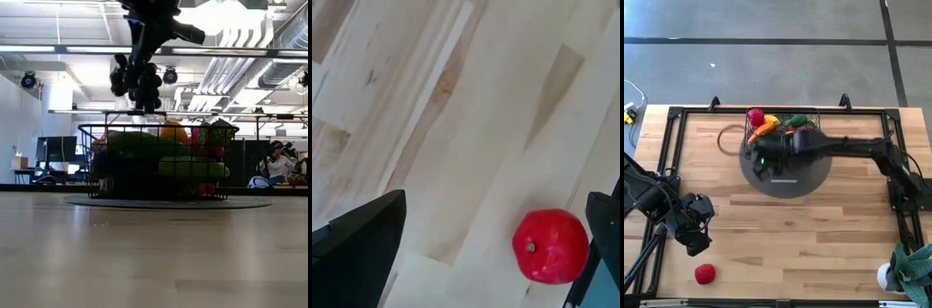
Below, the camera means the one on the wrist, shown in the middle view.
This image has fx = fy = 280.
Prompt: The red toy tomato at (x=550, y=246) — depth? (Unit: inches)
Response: 9.0 inches

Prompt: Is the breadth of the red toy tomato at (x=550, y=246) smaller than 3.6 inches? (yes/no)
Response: Yes

